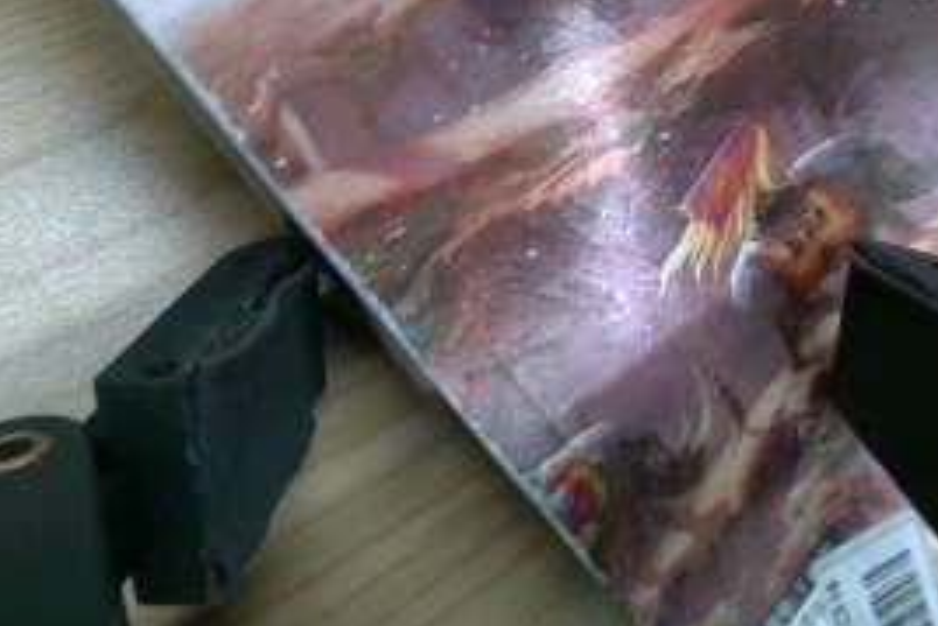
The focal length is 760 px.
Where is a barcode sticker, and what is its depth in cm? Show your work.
Pixel: (876, 585)
Edge pixels: (827, 617), (937, 584)
Apparent size = sqrt((937 - 827)^2 + (617 - 584)^2) = 115 px
Actual size ≈ 1.5 cm
Depth = focal length * actual size / apparent size = 760 * 1.5 / 115 = 9.9 cm
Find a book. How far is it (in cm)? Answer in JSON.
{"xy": [593, 57], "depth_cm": 9.1}
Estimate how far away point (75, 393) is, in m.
0.095
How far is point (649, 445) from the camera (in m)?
0.086
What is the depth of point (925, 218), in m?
0.104
